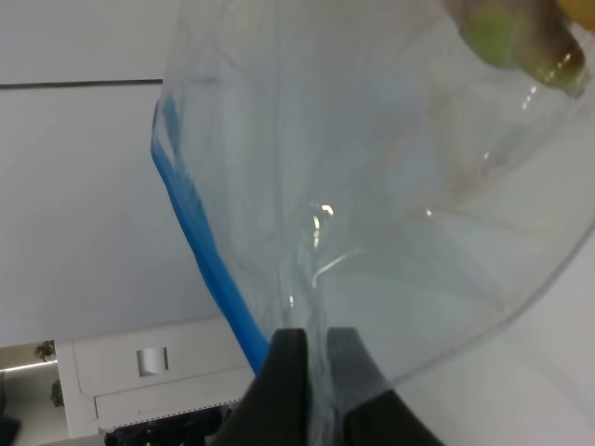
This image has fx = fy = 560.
[INFO] the surface at [510, 326] range from camera: 27.3 centimetres.
